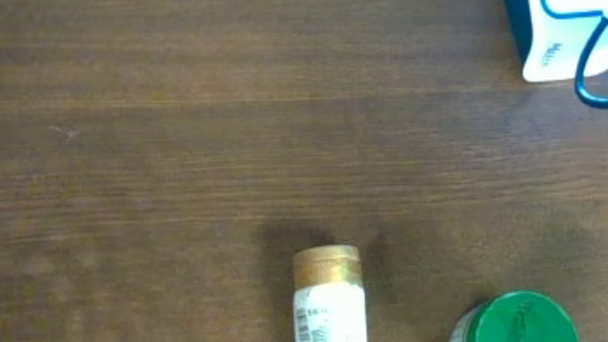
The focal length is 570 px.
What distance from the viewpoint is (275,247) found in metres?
0.438

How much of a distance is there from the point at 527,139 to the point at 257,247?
24.1 cm

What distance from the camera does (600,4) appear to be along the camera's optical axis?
42.6 cm

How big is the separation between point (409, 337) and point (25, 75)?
0.370 metres

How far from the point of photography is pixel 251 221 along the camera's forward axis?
1.464 feet

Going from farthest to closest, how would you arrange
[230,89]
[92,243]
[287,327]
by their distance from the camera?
1. [230,89]
2. [92,243]
3. [287,327]

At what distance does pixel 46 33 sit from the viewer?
51.4cm

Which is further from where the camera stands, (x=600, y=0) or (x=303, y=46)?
(x=303, y=46)

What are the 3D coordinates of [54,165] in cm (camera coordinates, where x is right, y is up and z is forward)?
(-18.6, 0.4, 47.0)

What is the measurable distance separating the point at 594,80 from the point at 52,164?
0.459 m

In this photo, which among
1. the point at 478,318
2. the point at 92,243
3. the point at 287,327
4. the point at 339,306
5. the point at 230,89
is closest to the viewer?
the point at 478,318

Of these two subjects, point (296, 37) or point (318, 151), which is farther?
point (296, 37)

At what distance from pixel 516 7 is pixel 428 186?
181 mm

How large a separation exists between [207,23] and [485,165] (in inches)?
10.59

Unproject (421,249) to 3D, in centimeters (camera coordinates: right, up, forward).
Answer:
(9.2, -6.1, 43.1)

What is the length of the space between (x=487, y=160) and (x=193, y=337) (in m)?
0.265

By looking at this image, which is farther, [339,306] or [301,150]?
[301,150]

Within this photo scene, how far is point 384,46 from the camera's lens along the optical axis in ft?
1.639

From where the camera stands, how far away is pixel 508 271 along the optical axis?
0.421 meters

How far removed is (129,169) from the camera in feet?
1.530

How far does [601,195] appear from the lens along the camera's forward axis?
1.444 ft

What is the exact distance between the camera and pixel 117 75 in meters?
0.498

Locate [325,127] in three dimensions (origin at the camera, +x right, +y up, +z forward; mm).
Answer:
(20, 36, 473)
